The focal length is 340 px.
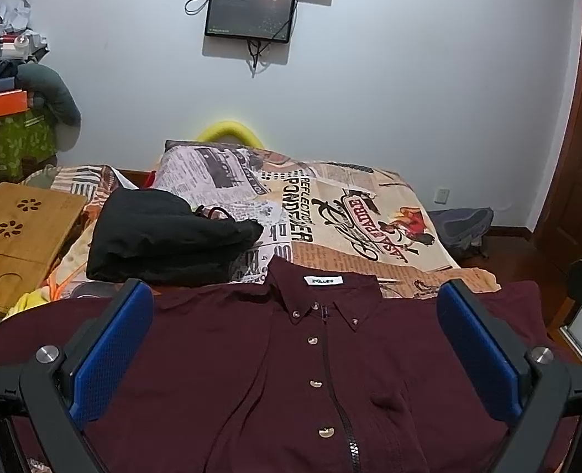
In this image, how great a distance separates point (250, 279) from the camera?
563 millimetres

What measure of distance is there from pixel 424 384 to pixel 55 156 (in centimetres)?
204.7

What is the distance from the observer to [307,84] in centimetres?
154.1

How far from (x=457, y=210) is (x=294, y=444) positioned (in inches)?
71.37

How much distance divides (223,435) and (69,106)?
1771 mm

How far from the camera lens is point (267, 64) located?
1.480 meters

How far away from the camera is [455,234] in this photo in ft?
5.420

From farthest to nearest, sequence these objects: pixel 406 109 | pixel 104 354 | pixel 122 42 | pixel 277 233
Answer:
pixel 406 109, pixel 122 42, pixel 277 233, pixel 104 354

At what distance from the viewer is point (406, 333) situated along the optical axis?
18.29 inches

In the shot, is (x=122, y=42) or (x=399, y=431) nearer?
(x=399, y=431)

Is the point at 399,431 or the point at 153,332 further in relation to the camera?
the point at 153,332

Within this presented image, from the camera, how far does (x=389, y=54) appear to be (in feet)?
4.868

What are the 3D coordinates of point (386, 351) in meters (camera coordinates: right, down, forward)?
(0.125, 0.157, 0.425)

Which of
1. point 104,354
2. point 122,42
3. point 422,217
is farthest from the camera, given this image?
point 122,42

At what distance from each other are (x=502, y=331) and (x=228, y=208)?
2.441 ft

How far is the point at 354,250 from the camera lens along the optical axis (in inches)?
26.74

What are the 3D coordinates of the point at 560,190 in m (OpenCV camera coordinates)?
(1.813, -0.228, 1.744)

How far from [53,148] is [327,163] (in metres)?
1.539

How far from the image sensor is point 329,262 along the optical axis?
61.6cm

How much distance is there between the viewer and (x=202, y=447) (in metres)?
0.245

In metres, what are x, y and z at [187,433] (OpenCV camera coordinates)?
(-0.091, 0.181, 0.260)

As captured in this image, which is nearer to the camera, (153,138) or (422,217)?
(422,217)

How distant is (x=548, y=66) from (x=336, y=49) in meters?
1.459
